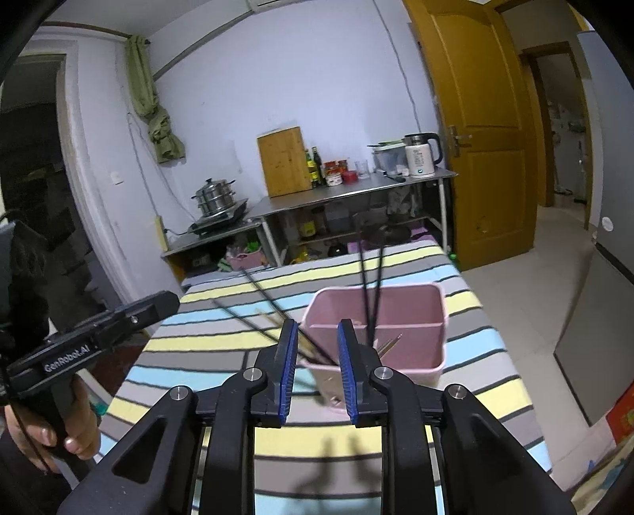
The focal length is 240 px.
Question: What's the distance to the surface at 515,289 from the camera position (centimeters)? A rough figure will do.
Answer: 116 cm

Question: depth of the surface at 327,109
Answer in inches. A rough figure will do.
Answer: 54 in

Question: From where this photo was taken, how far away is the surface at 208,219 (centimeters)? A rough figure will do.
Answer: 134 cm

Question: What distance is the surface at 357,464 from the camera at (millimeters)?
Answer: 208 mm

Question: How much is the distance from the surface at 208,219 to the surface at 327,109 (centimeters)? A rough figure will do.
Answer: 104 cm

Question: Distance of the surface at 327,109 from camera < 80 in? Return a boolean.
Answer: True

